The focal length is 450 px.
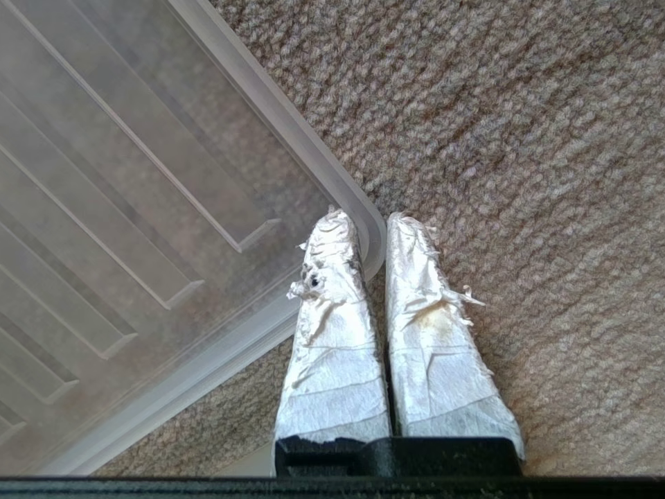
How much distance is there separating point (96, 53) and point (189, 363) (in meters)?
0.10

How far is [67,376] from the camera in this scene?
15.4 cm

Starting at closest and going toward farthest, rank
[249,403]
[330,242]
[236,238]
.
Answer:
[330,242] → [236,238] → [249,403]

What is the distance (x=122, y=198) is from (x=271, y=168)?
0.04 meters

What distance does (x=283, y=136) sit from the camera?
112 mm

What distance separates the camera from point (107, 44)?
0.10 metres

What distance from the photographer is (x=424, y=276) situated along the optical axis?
99 mm

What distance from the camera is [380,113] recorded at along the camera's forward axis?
0.372 ft

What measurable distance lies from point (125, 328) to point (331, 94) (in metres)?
0.10

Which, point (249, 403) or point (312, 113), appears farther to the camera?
point (249, 403)

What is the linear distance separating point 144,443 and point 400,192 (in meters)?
0.13

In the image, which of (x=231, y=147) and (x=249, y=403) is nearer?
(x=231, y=147)

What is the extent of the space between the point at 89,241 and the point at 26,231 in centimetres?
1.9

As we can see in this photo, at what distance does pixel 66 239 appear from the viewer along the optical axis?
12.9cm

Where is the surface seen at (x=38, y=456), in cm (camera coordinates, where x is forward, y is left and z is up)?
(17.1, 11.4, -8.0)

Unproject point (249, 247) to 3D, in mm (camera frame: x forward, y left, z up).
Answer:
(128, 24, 1)

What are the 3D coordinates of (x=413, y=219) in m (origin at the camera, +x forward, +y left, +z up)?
(0.117, -0.021, 0.008)

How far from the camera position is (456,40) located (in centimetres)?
10.6

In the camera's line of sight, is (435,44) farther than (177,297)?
No

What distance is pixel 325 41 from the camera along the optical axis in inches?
4.25

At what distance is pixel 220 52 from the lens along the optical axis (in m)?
0.10

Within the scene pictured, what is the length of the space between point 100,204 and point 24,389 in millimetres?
85

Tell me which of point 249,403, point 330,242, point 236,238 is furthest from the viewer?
point 249,403
